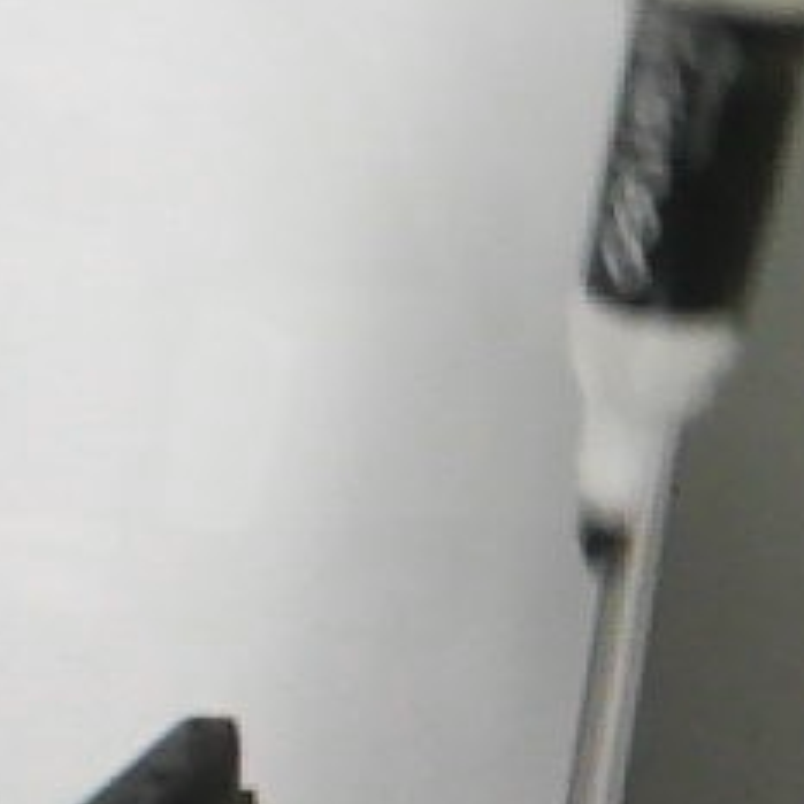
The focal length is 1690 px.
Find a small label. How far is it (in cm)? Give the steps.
Pixel: (709, 94)
Edges: (670, 307), (727, 16)
Size in pixels = sqrt((727 - 670)^2 + (307 - 16)^2) = 297 px
Actual size: about 2.3 cm
Depth = focal length * actual size / size in pixels = 1690 * 2.3 / 297 = 13.1 cm
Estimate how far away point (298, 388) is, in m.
0.36
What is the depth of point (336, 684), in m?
0.37
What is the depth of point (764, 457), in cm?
111.6
